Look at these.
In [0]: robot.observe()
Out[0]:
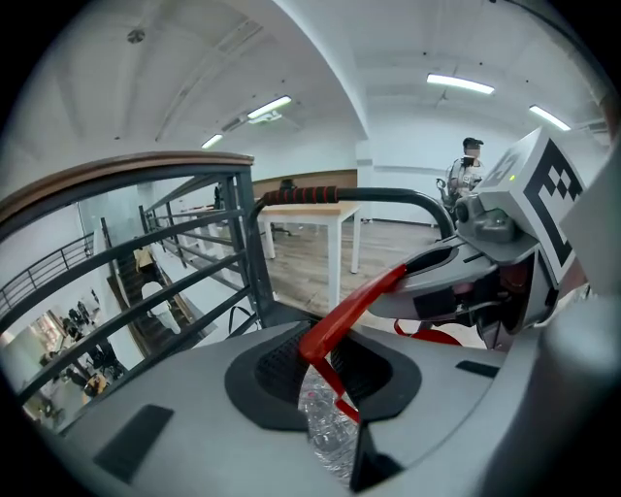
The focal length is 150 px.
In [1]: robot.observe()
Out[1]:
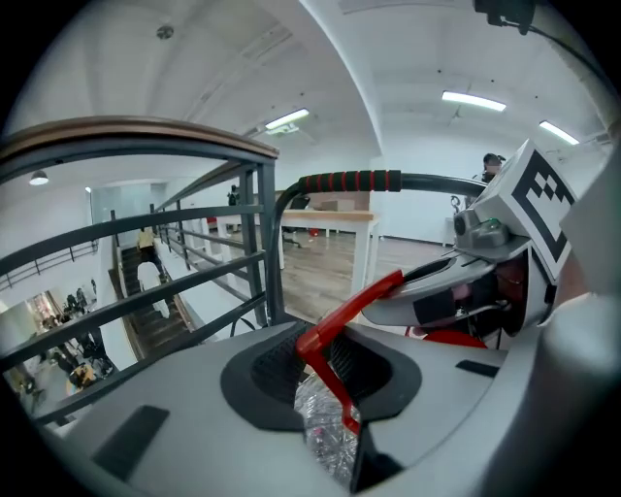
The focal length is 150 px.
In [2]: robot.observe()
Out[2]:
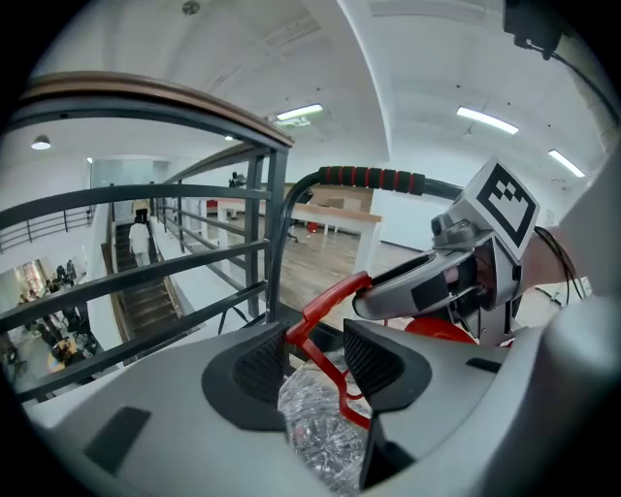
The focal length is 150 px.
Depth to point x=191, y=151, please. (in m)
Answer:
3.71
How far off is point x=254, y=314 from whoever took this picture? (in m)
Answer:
0.79
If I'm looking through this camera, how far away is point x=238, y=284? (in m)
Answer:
0.84
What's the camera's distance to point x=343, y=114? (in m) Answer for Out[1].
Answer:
3.01
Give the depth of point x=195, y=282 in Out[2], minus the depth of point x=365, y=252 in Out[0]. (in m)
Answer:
-0.68
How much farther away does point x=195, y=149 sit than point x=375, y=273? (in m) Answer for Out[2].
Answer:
1.82
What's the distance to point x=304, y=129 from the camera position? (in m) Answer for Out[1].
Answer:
3.99
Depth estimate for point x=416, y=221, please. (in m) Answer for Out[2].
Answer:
3.58
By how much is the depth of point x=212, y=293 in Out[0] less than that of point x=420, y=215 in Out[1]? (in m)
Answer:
2.00
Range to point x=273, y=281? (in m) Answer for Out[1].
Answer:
0.34
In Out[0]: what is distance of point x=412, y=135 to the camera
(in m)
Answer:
2.80
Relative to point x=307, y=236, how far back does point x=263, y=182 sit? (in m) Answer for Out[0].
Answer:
2.40
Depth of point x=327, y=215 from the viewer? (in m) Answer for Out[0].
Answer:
0.67
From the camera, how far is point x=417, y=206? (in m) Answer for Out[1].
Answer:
3.46
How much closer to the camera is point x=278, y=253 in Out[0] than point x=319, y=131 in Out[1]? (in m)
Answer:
1.83
